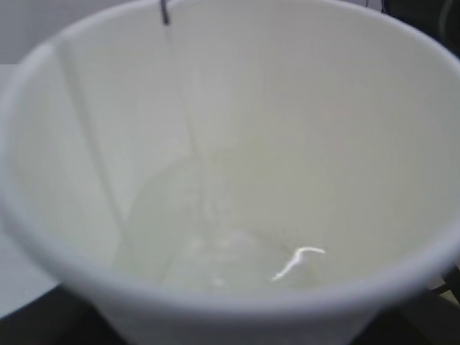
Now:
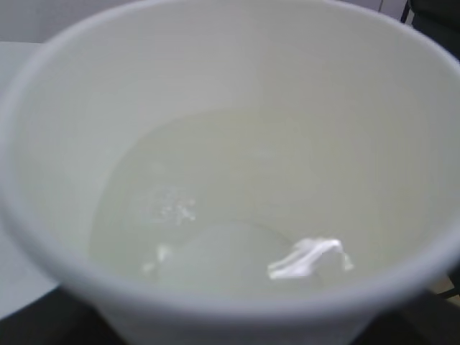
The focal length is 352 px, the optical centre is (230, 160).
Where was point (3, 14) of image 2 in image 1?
out of view
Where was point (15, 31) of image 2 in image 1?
[4, 53]
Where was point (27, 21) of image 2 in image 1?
[15, 43]
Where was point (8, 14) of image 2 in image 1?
out of view
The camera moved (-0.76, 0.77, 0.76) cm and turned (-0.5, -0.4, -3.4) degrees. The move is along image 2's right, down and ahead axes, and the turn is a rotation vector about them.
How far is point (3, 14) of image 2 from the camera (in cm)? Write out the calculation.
Same point in image 1: out of view, so can't triangulate
Depth ~ 56.4 cm
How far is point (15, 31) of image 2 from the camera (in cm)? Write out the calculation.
Same point in image 1: (4, 53)
Lens distortion: small
With the camera's turn undone = (4, 53) rotated by (0.5, 0.4, 3.4) degrees = (14, 37)
Shift in y = 37 - 31 = 6 px, too small to triangulate
Depth ~ 57.7 cm
